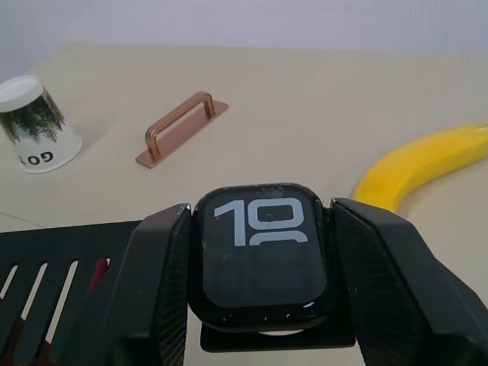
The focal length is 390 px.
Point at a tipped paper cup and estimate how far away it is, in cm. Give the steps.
Position in the image: (33, 122)
Edge pixels: (11, 79), (59, 167)
Size in the image = √((59 − 11)² + (167 − 79)²) = 100 px
Actual size ≈ 11.4 cm
Distance = focal length × actual size ÷ size in the image = 390 × 11.4 ÷ 100 = 44.5 cm
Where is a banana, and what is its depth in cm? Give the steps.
Position in the image: (429, 161)
Edge pixels: (414, 140), (437, 178)
Size in the image = √((437 − 414)² + (178 − 140)²) = 44 px
Actual size ≈ 3.7 cm
Distance = focal length × actual size ÷ size in the image = 390 × 3.7 ÷ 44 = 32.8 cm
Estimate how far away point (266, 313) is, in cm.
8.2
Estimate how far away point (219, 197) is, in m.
0.097
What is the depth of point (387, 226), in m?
0.073
